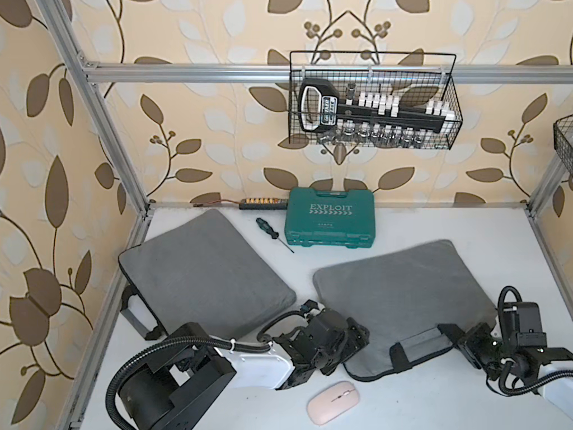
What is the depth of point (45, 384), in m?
0.84
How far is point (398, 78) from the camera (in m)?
0.93
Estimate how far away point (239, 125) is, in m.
1.06
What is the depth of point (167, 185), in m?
1.22
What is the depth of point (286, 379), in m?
0.65
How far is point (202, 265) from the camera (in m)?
1.06
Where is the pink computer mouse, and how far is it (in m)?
(332, 399), 0.852 m
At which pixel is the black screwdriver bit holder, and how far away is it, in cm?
(247, 202), 122.3 cm
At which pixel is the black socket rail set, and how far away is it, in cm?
(318, 104), 86.0 cm
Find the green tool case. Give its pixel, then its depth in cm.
(316, 218), 115.2 cm
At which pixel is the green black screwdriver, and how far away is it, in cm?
(261, 221), 117.5 cm
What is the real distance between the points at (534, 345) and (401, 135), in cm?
49.0
